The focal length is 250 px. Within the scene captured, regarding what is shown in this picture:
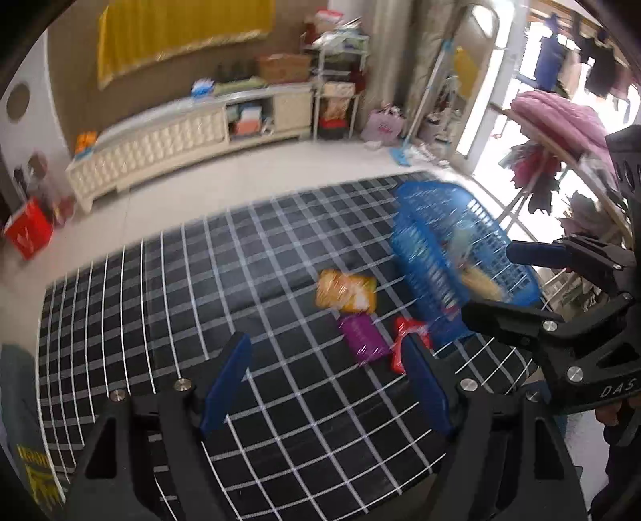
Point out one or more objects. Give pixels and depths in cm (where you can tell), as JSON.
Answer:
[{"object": "red packet", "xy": [398, 359]}, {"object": "blue basket", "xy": [424, 256], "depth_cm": 33.4}, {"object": "orange packet", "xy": [346, 290], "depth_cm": 38.7}, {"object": "purple packet", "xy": [362, 339], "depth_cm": 33.9}]

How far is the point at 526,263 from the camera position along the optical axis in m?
0.146

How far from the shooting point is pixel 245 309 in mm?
358

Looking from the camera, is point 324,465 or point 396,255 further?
point 396,255

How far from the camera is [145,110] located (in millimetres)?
1088

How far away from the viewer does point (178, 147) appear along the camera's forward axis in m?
1.197

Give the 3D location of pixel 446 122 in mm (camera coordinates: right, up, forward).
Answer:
(1337, 1595, 2093)

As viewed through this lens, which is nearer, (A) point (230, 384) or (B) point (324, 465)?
(A) point (230, 384)

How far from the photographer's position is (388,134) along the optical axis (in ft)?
5.295

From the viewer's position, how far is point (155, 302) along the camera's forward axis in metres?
0.344

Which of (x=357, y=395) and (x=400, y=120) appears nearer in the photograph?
(x=357, y=395)

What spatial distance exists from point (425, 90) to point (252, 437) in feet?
7.066

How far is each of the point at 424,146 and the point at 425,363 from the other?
2069mm

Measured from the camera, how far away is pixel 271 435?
25.5 cm

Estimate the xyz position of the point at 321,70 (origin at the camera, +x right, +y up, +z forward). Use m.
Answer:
(-0.017, 1.268, 1.191)

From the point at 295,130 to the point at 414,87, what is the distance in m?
1.002

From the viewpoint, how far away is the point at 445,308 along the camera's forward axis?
0.992ft

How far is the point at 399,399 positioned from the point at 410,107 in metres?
2.025
